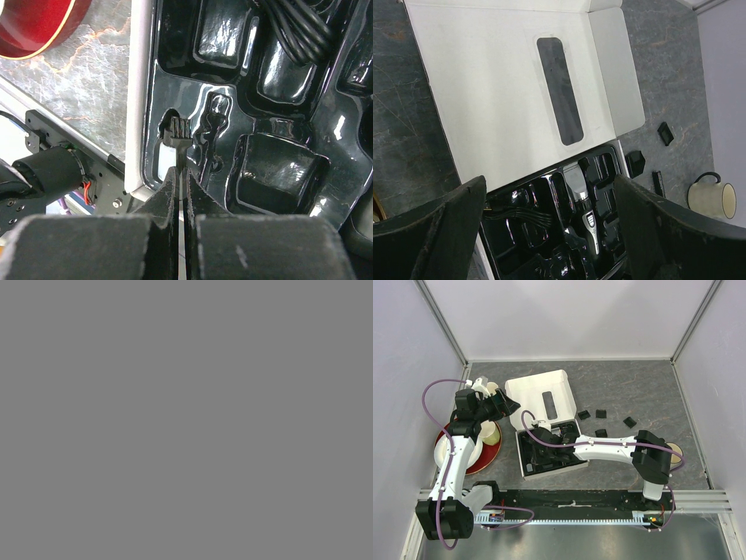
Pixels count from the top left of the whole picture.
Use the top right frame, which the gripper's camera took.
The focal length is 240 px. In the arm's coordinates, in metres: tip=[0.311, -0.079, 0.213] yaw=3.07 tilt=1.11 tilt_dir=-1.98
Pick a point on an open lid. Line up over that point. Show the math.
Open lid: at (506, 92)
Spot straight below the gripper: (478, 180)
Error right in the picture: about 0.028 m
Error up in the picture: about 0.105 m
Picture right, in the arm's axes = (cos(yaw), sin(yaw)) = (cos(3.07), sin(3.07)) = (-0.997, 0.072)
Picture up, in the arm's axes = (-sin(yaw), cos(yaw)) = (-0.072, -0.997)
Move = error right * picture right + error up * picture up = 0.028 * (-0.997, 0.072) + 0.105 * (-0.072, -0.997) = (-0.035, -0.103) m
New position = tip + move = (0.311, -0.079) + (-0.035, -0.103) = (0.276, -0.182) m
Length of the move = sqrt((-0.035)^2 + (-0.103)^2) = 0.109 m
Lined up before the move (within 0.02 m)? 0.109 >= 0.02, so no
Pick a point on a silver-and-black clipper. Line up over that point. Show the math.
Silver-and-black clipper: at (584, 198)
Spot straight below the gripper: (478, 180)
Error right in the picture: about 0.169 m
Error up in the picture: about -0.028 m
Picture right, in the arm's axes = (cos(yaw), sin(yaw)) = (cos(3.07), sin(3.07)) = (-0.997, 0.072)
Picture up, in the arm's axes = (-sin(yaw), cos(yaw)) = (-0.072, -0.997)
Move = error right * picture right + error up * picture up = 0.169 * (-0.997, 0.072) + (-0.028) * (-0.072, -0.997) = (-0.166, 0.040) m
New position = tip + move = (0.311, -0.079) + (-0.166, 0.040) = (0.145, -0.039) m
Length of the move = sqrt((-0.166)^2 + 0.040^2) = 0.171 m
Lined up before the move (within 0.02 m)? 0.171 >= 0.02, so no
